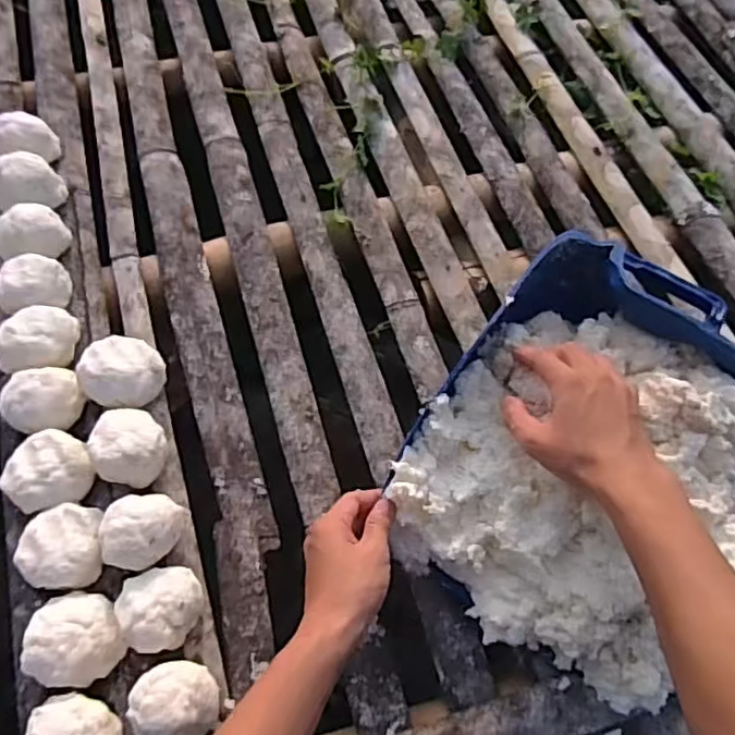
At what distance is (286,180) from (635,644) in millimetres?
632

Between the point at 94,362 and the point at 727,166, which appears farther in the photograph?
the point at 727,166

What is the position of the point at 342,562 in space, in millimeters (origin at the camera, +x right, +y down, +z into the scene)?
(-19, 151, 519)

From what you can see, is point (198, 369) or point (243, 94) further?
point (243, 94)

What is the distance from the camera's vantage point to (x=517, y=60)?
936 millimetres

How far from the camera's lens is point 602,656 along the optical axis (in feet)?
1.746

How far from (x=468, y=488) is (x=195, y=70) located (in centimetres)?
69.5

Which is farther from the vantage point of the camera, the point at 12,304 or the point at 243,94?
the point at 243,94

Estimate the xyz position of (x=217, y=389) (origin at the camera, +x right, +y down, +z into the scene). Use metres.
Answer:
(-0.157, 0.023, 0.707)

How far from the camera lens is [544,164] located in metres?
0.843

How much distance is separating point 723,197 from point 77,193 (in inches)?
31.18

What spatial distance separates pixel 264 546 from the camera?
2.092ft

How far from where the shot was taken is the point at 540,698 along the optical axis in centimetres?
54.9

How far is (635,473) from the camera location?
46.6 centimetres

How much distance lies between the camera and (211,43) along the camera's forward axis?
0.959 metres

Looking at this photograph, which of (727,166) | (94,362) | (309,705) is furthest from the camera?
(727,166)

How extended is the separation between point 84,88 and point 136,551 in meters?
0.651

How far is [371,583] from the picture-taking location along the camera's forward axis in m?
0.510

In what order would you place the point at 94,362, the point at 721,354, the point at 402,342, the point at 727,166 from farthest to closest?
the point at 727,166
the point at 402,342
the point at 94,362
the point at 721,354

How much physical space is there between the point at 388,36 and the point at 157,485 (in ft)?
2.277

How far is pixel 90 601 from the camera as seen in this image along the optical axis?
1.900 ft

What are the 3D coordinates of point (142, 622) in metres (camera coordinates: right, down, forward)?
(-0.185, 0.210, 0.557)

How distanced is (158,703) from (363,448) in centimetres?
28.4
